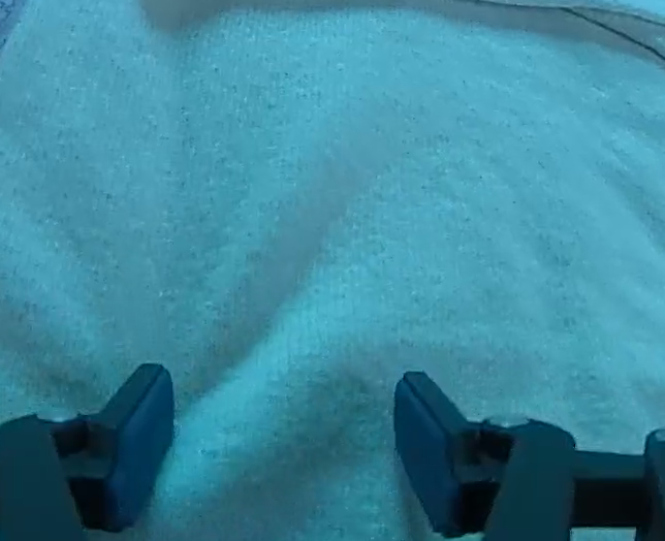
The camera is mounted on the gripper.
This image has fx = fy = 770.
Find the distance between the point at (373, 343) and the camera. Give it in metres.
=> Approx. 0.179 m
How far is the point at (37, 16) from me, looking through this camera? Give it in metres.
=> Approx. 0.201 m
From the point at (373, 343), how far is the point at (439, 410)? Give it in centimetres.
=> Approx. 5.0 cm
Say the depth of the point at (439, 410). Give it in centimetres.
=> Approx. 13.1 cm
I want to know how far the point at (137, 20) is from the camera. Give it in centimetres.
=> Approx. 21.4 cm
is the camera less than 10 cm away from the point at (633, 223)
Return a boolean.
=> False
